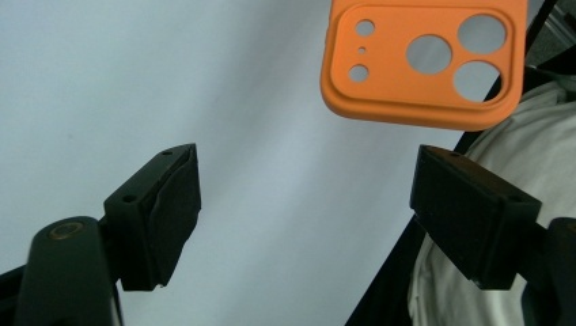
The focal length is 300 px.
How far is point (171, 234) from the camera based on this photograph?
8.2cm

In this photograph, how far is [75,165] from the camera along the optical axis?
0.218 metres

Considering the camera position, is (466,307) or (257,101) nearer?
(257,101)

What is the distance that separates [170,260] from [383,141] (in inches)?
8.75

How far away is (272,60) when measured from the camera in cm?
24.5

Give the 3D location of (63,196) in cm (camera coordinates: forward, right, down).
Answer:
(21.7, -16.7, 2.5)

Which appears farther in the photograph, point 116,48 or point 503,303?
point 503,303

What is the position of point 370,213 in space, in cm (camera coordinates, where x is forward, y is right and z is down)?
(26.2, 7.3, 4.5)

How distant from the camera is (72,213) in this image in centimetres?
21.8

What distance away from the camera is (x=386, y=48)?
4.63 inches

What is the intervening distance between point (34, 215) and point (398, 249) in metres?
0.329

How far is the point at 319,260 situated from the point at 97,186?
0.612 ft

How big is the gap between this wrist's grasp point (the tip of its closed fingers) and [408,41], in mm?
63

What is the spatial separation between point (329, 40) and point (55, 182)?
0.221 metres

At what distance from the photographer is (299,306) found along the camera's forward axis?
25.1 cm

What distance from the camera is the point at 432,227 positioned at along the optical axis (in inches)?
3.69

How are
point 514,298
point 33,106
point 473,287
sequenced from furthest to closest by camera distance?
point 473,287, point 514,298, point 33,106

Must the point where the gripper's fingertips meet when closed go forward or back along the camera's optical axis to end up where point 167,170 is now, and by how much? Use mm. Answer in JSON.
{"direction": "back", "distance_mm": 29}

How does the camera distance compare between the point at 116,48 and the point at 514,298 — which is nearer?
the point at 116,48

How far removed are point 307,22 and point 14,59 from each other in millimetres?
221

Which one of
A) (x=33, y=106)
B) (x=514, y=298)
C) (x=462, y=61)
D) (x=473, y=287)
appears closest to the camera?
(x=462, y=61)

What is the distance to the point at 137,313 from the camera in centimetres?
22.7

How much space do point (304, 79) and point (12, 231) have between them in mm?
247

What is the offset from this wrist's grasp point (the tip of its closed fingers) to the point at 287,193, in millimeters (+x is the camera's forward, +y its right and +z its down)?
(136, -11, 24)

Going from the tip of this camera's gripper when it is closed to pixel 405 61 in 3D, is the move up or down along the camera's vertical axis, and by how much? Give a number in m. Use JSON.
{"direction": "up", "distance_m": 0.042}

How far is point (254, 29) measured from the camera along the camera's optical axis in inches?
9.52

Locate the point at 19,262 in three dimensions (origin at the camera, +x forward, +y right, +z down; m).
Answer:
(0.212, -0.194, 0.072)
